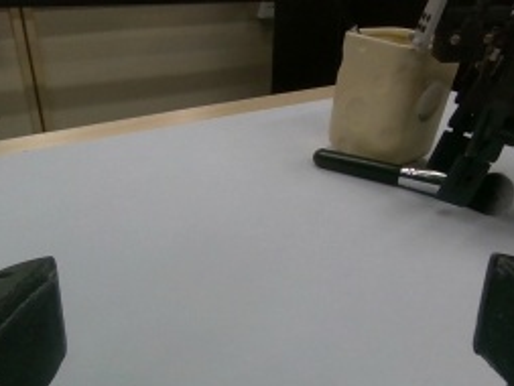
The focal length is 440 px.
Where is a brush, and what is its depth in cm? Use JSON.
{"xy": [403, 177], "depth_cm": 37.5}
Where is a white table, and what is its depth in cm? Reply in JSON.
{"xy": [181, 265], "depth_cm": 27.8}
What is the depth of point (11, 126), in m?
1.402
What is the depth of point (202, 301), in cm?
25.2
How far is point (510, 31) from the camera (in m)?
0.280
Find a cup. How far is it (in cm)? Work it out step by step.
Pixel: (389, 96)
Opposite edges: (335, 82), (444, 105)
Size in the image = sqrt((444 - 335)**2 + (105 - 82)**2) = 111 px
Physical size ~ 9.8 cm
Depth = focal length * physical size / size in the image = 440 * 9.8 / 111 = 38.8 cm
